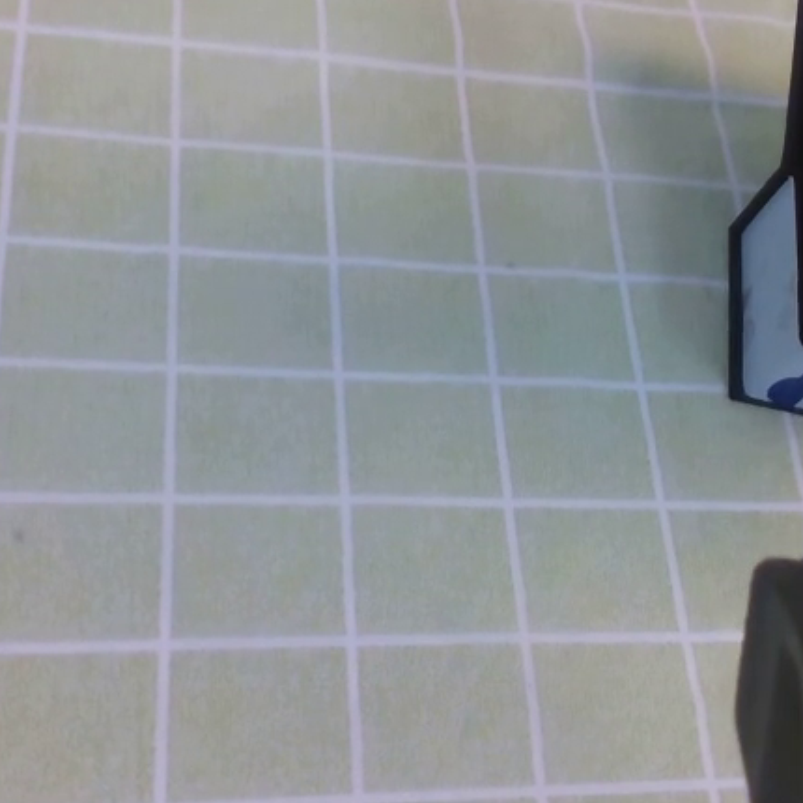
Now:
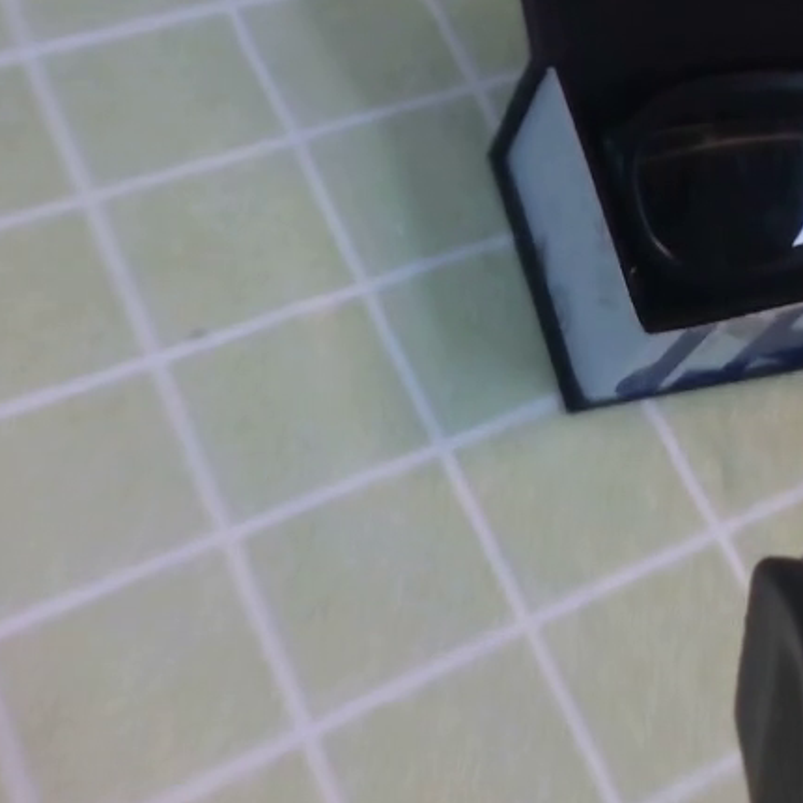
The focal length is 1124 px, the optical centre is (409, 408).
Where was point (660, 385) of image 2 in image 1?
[798, 403]
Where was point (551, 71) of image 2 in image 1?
[791, 179]
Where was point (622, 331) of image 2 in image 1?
[785, 345]
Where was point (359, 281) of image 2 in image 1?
[620, 272]
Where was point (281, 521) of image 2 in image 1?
[527, 387]
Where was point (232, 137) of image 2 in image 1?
[568, 162]
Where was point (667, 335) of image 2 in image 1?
out of view
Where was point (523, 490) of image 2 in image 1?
[685, 431]
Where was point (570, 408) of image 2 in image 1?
[732, 397]
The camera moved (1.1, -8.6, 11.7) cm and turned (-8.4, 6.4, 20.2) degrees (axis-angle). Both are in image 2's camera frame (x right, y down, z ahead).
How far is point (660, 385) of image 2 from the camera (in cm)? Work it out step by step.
Same point in image 1: (798, 403)
Lens distortion: small
With the camera's turn undone = (798, 403) rotated by (8.4, -6.4, -20.2) degrees = (617, 131)
Disparity in y = 131 - 385 = -254 px
Pixels from centre = 131 - 408 = -277 px
Depth = (focal length * move down - pixels from centre * move ahead) / disparity = (1124 * (-8.6) - (-277) * 11.7) / (-254) = (-9666.4 - (-3240.9)) / (-254) = -6425.5 / (-254) = 25.3 cm
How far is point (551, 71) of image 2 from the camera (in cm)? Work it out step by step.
Same point in image 1: (791, 179)
Lens distortion: small
With the camera's turn undone = (791, 179) rotated by (8.4, -6.4, -20.2) degrees = (540, -88)
Disparity in y = -88 - 71 = -159 px
Pixels from centre = -88 - 408 = -496 px
Depth = (focal length * move down - pixels from centre * move ahead) / disparity = (1124 * (-8.6) - (-496) * 11.7) / (-159) = (-9666.4 - (-5803.2)) / (-159) = -3863.2 / (-159) = 24.3 cm
